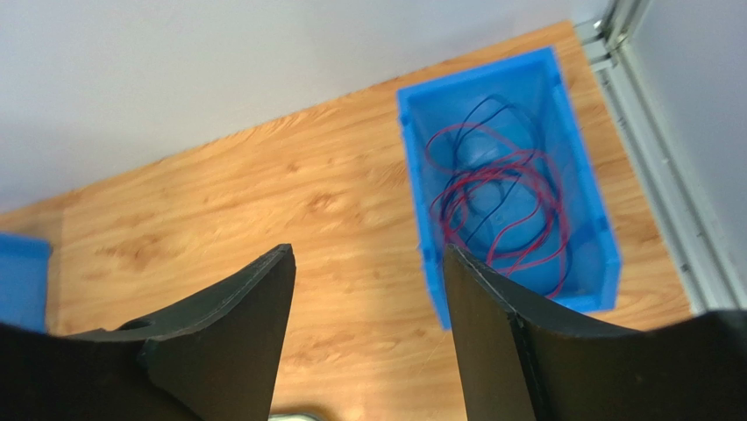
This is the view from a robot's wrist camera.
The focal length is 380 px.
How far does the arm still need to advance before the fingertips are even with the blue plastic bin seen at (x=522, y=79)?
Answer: 25.1 cm
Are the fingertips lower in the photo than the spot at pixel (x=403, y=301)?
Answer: no
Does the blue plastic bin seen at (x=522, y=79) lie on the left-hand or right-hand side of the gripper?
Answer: right
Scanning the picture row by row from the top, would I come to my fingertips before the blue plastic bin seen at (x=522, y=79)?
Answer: no
